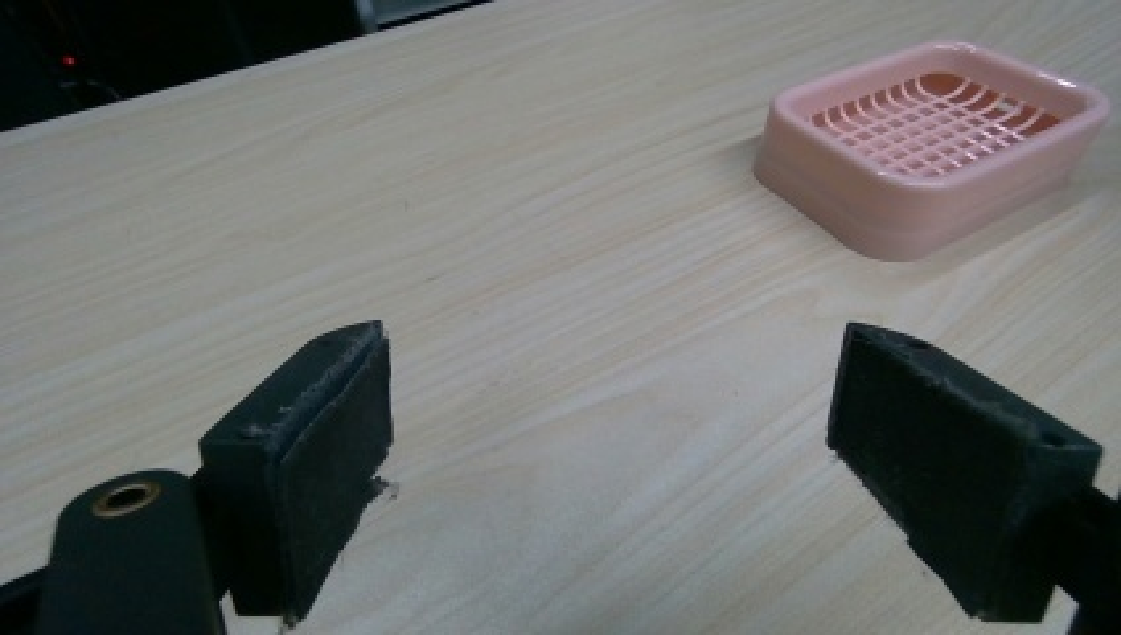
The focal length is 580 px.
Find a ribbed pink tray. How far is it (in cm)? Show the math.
Pixel: (931, 138)
Edge pixels: (784, 199), (1086, 88)
Span in the image = √((1086 − 784)² + (199 − 88)²) = 322 px
True span ≈ 13.0 cm
Distance from the camera = focal length × true span / span in the image = 580 × 13.0 / 322 = 23.4 cm
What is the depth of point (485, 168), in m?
0.278
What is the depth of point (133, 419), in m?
0.193
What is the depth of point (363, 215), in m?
0.258
